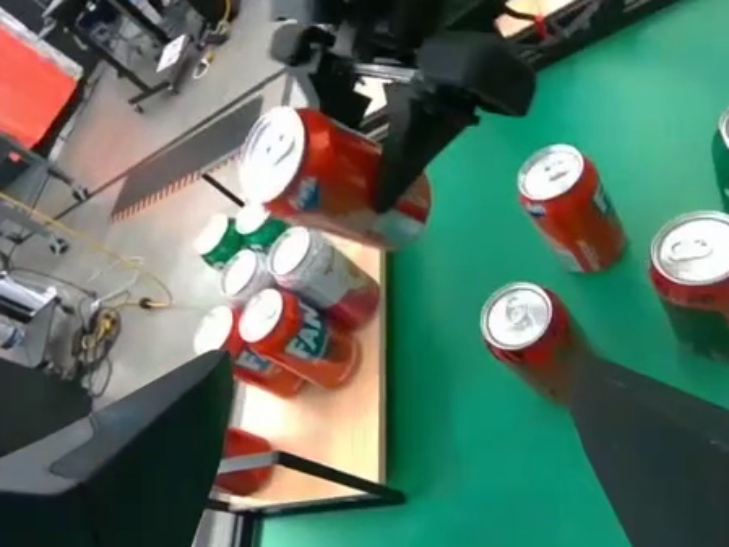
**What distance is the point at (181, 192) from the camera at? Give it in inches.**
124.9 in

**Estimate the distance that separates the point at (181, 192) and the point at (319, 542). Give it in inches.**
116.2 in

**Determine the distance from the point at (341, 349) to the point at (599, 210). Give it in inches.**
10.6 in

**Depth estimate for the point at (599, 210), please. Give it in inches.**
17.3 in

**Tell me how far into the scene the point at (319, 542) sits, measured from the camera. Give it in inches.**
20.9 in

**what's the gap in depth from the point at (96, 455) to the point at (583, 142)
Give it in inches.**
20.6 in

